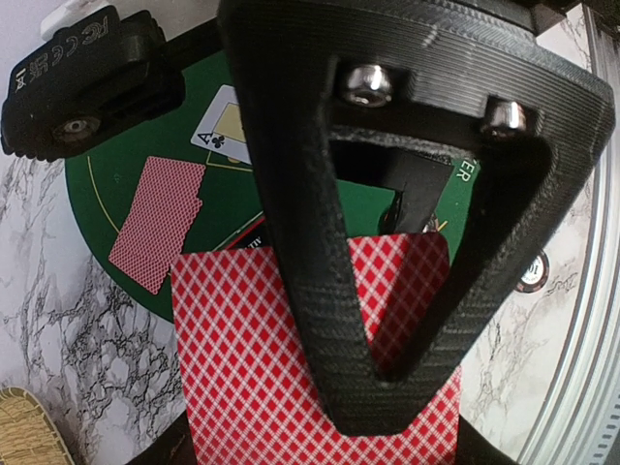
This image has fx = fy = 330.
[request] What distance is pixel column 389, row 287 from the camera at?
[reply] I'd say 2.5 inches.
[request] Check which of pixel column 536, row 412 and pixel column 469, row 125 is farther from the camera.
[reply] Pixel column 536, row 412 lies farther out.
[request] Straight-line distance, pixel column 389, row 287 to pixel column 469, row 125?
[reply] approx 1.3 inches
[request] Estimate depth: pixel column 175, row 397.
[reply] Somewhere near 9.3 inches.
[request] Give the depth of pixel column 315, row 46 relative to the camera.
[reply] I'd estimate 1.4 inches.
